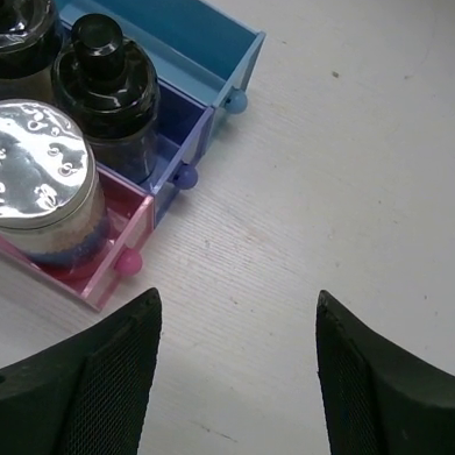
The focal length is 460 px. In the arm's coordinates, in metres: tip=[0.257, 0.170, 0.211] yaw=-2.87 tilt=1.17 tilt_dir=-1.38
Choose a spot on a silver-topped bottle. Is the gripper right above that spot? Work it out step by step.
Silver-topped bottle: at (21, 164)
Spot straight below the gripper: (196, 343)
Error right in the image ≈ -0.088 m
Error up in the image ≈ 0.062 m
Image right, in the arm's axes = (cos(yaw), sin(yaw)) = (cos(-2.87), sin(-2.87)) = (-0.963, -0.268)
Image up, in the arm's axes = (-sin(yaw), cos(yaw)) = (0.268, -0.963)
Move = error right × image right + error up × image up = -0.088 × (-0.963, -0.268) + 0.062 × (0.268, -0.963) = (0.101, -0.036) m
Goal = tip + move = (0.257, 0.170) + (0.101, -0.036) = (0.358, 0.134) m
Distance to move = √(0.101² + (-0.036)²) = 0.107 m
Lined up (within 0.02 m)? 0.107 ≥ 0.02, so no
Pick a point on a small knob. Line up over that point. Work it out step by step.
Small knob: at (97, 33)
Spot straight below the gripper: (196, 343)
Error right in the image ≈ -0.066 m
Error up in the image ≈ 0.140 m
Image right, in the arm's axes = (cos(yaw), sin(yaw)) = (cos(-2.87), sin(-2.87)) = (-0.963, -0.268)
Image up, in the arm's axes = (-sin(yaw), cos(yaw)) = (0.268, -0.963)
Move = error right × image right + error up × image up = -0.066 × (-0.963, -0.268) + 0.140 × (0.268, -0.963) = (0.101, -0.117) m
Goal = tip + move = (0.257, 0.170) + (0.101, -0.117) = (0.358, 0.053) m
Distance to move = √(0.101² + (-0.117)²) = 0.155 m
Lined up before moving (within 0.02 m)? 0.155 ≥ 0.02, so no
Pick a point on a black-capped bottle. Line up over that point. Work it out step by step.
Black-capped bottle: at (105, 79)
Spot straight below the gripper: (196, 343)
Error right in the image ≈ -0.063 m
Error up in the image ≈ 0.128 m
Image right, in the arm's axes = (cos(yaw), sin(yaw)) = (cos(-2.87), sin(-2.87)) = (-0.963, -0.268)
Image up, in the arm's axes = (-sin(yaw), cos(yaw)) = (0.268, -0.963)
Move = error right × image right + error up × image up = -0.063 × (-0.963, -0.268) + 0.128 × (0.268, -0.963) = (0.095, -0.106) m
Goal = tip + move = (0.257, 0.170) + (0.095, -0.106) = (0.352, 0.064) m
Distance to move = √(0.095² + (-0.106)²) = 0.142 m
Lined up before moving (within 0.02 m)? 0.142 ≥ 0.02, so no
